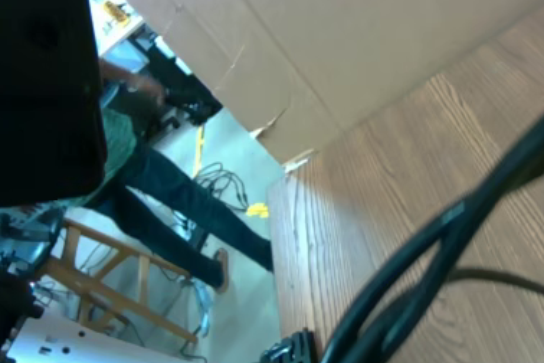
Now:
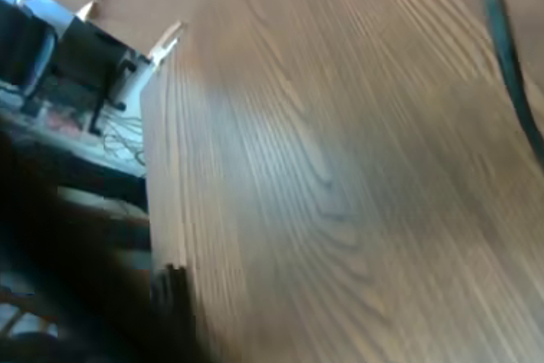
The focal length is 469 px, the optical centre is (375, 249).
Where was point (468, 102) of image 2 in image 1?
[543, 274]
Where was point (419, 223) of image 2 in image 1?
[507, 338]
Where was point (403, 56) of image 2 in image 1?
[501, 234]
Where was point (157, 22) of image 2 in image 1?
[298, 146]
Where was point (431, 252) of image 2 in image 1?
[514, 356]
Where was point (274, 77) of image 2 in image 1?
[399, 216]
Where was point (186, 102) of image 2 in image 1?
[316, 211]
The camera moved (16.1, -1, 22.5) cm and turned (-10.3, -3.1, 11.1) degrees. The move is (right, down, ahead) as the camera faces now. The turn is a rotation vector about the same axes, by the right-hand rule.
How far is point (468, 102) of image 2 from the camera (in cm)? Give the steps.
Match in image 1: (543, 274)
Lens distortion: small
Corrected for the turn = (543, 274) rotated by (10.3, 3.1, -11.1) degrees = (568, 153)
Shift in x = 568 - 468 = 100 px
Pixels from centre = 568 - 375 = 193 px
Depth = (focal length * move right - pixels from centre * move ahead) / shift = (469 * 16.1 - 193 * 22.5) / 100 = (7550.9 - 4342.5) / 100 = 3208.4 / 100 = 32.1 cm
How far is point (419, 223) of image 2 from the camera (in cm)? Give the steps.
Match in image 1: (507, 338)
Lens distortion: small
Corrected for the turn = (507, 338) rotated by (10.3, 3.1, -11.1) degrees = (540, 224)
Shift in x = 540 - 419 = 121 px
Pixels from centre = 540 - 375 = 165 px
Depth = (focal length * move right - pixels from centre * move ahead) / shift = (469 * 16.1 - 165 * 22.5) / 121 = (7550.9 - 3712.5) / 121 = 3838.4 / 121 = 31.7 cm
